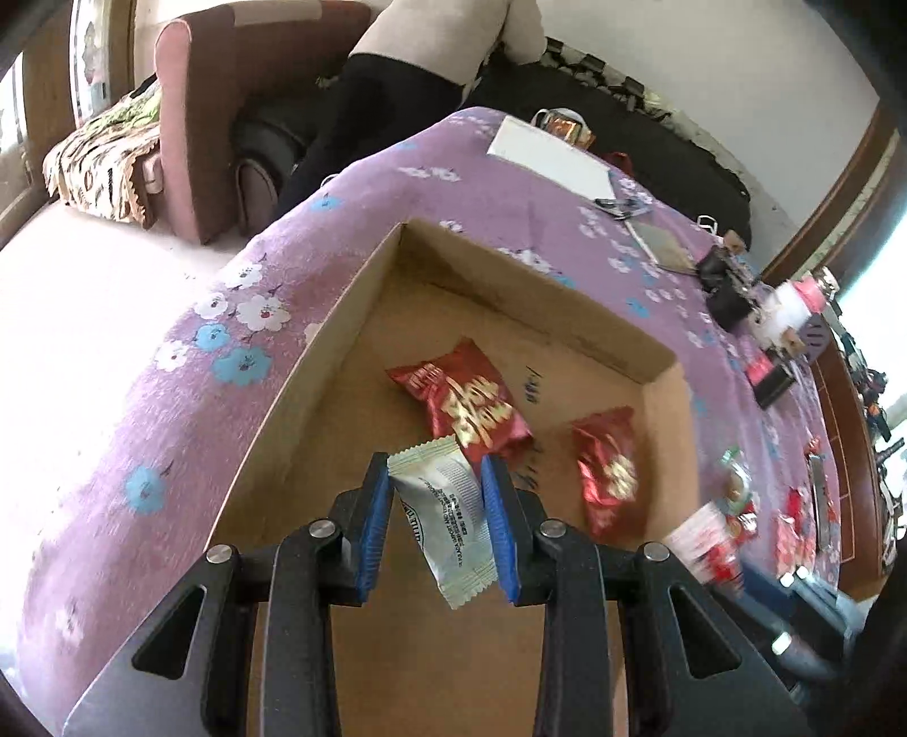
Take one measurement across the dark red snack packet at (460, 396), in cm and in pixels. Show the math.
Real span ≈ 5.2 cm
Endpoints: (433, 358), (500, 453)
Apparent span = √((500 - 433)² + (453 - 358)²) = 116 px
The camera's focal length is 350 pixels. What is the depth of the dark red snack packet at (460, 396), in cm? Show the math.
Depth = focal length · real span / apparent span = 350 · 5.2 / 116 = 15.7 cm
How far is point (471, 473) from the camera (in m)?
0.12
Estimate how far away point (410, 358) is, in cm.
17.6
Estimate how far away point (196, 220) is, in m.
0.93
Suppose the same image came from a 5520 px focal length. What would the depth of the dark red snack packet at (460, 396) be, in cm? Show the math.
Depth = focal length · real span / apparent span = 5520 · 5.2 / 116 = 247.4 cm
